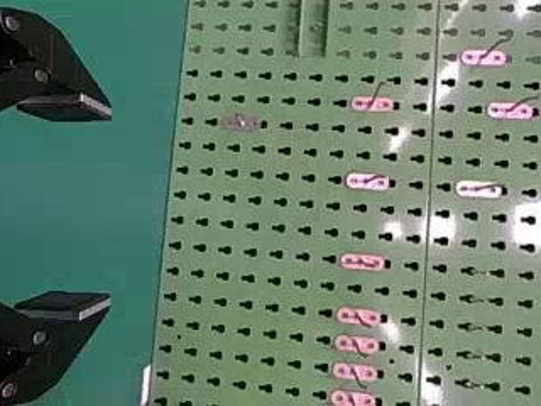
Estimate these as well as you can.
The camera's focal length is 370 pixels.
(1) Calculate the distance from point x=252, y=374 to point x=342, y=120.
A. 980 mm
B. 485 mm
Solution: B
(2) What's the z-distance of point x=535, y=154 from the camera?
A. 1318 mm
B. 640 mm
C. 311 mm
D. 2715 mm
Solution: B
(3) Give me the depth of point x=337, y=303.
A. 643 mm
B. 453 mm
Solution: A
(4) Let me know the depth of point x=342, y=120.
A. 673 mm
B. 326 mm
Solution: A
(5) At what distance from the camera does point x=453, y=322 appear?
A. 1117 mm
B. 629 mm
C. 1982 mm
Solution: B
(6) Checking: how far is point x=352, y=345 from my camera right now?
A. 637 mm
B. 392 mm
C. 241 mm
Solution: A
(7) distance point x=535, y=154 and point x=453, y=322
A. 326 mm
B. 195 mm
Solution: A
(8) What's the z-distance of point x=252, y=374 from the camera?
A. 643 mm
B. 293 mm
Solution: A
